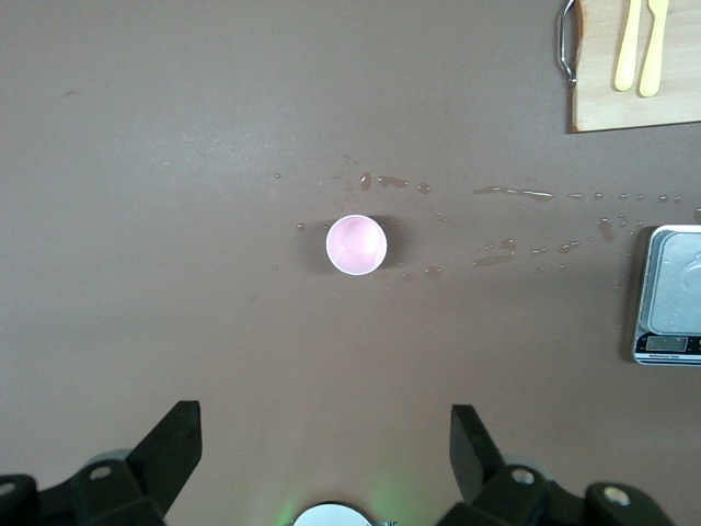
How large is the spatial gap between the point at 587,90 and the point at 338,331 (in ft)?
1.554

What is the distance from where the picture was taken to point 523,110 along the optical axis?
0.568m

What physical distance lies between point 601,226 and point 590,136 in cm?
12.5

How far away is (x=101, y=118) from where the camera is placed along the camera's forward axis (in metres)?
0.605

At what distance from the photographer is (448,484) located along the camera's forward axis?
69.9 cm

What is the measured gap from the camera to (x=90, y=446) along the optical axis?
28.55 inches

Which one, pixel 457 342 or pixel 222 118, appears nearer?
pixel 222 118

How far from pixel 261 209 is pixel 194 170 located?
112 mm

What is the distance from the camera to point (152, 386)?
0.693m

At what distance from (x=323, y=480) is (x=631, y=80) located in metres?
0.742

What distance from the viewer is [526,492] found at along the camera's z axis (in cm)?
9.8

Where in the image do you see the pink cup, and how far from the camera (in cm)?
[356, 244], 56.0 cm

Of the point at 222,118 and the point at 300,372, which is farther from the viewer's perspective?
the point at 300,372

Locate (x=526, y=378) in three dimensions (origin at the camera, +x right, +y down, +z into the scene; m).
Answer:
(0.265, 0.171, 0.650)

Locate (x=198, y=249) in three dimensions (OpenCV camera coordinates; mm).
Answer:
(-234, -28, 638)

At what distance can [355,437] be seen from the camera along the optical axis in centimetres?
69.1

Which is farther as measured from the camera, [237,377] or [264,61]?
[237,377]

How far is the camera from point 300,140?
595 millimetres
